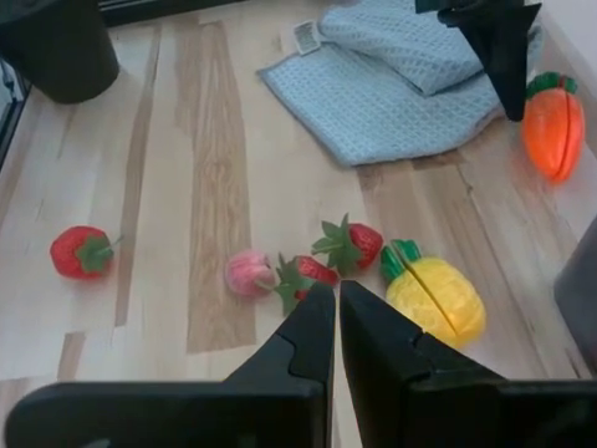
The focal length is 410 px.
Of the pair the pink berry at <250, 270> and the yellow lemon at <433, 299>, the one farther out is the pink berry.
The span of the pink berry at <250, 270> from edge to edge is three centimetres.
